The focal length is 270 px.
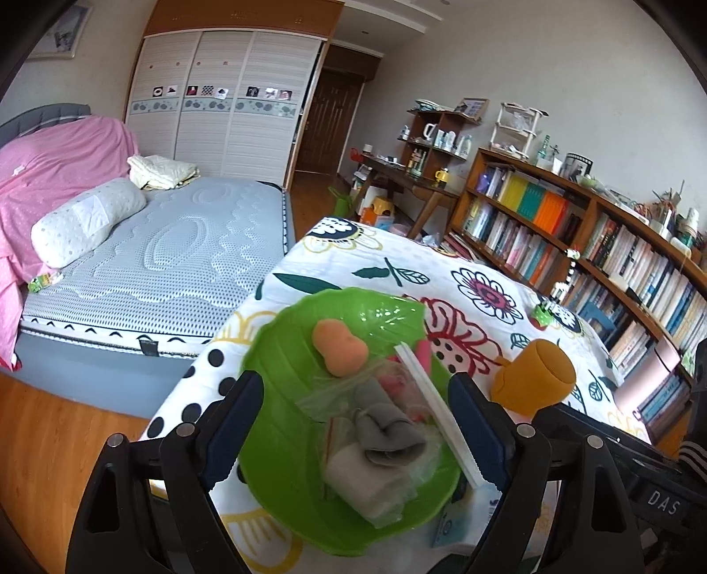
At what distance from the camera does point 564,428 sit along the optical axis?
97 millimetres

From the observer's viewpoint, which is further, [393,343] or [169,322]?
[169,322]

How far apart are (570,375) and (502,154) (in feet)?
4.456

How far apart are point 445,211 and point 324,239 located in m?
1.495

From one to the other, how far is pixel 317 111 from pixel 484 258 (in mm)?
4431

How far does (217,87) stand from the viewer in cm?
204.3

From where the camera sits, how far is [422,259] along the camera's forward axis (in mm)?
496

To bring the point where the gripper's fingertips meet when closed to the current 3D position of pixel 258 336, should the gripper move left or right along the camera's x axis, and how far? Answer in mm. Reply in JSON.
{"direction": "left", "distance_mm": 70}

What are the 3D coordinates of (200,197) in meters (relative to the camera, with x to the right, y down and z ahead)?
(-0.923, -0.613, 1.359)

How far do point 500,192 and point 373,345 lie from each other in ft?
4.646

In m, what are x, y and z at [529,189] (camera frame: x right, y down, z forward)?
(0.876, -0.551, 1.079)

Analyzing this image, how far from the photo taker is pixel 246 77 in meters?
2.074

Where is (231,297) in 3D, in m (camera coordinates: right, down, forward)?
(-0.375, -0.005, 0.770)

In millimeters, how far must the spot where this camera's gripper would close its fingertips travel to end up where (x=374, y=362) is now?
109

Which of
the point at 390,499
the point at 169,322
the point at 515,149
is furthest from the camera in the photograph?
the point at 515,149

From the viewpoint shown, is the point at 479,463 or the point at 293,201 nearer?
the point at 479,463

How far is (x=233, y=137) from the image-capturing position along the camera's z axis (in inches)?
97.18

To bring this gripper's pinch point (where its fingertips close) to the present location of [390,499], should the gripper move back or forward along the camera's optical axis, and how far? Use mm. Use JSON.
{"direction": "back", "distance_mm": 22}

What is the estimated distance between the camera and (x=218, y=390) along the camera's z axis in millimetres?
193

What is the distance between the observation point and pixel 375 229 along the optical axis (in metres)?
0.565

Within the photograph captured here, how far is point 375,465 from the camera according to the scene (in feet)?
0.416

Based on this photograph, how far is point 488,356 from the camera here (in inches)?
12.32

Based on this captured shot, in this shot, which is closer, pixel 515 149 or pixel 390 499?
pixel 390 499

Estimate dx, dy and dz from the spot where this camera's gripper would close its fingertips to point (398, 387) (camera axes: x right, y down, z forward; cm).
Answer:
(3.3, 3.0, 6.1)

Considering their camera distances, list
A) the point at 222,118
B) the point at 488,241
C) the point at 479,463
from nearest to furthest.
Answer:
the point at 479,463 → the point at 488,241 → the point at 222,118

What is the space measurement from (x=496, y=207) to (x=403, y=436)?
141.5 cm

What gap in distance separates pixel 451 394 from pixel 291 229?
130.6cm
